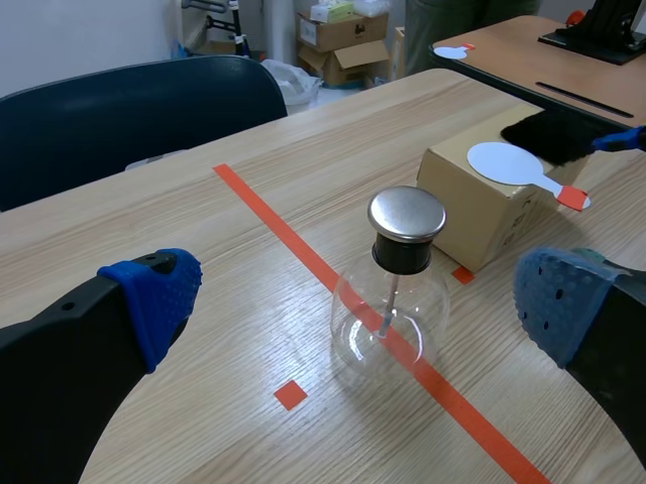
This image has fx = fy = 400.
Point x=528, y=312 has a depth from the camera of 9.7 cm.
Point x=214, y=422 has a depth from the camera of 30.1 cm.
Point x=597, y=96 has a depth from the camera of 69.5 cm.
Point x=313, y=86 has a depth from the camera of 210.4 cm.
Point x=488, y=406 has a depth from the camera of 31.5 cm.
